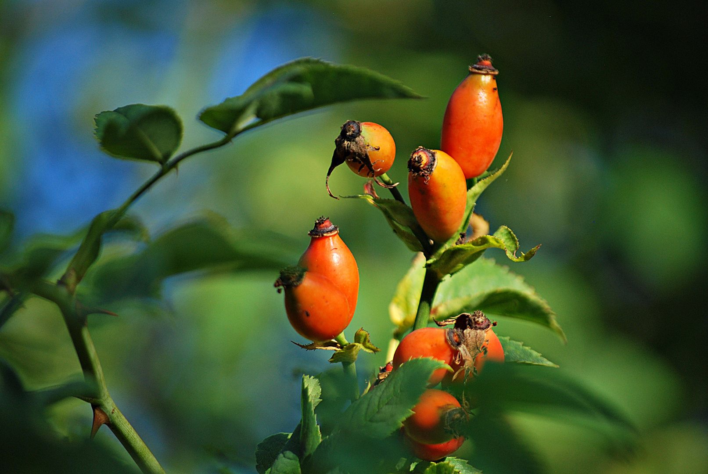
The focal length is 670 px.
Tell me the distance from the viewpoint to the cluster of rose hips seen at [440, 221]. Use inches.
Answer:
4 in.
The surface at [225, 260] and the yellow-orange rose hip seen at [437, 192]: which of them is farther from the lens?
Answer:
The yellow-orange rose hip seen at [437, 192].
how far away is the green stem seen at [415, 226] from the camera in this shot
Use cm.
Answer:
12 cm.
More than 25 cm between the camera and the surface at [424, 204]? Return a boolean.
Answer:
False
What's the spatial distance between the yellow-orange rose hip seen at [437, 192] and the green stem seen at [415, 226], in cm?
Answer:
1 cm.
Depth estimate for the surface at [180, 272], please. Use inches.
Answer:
3 in.
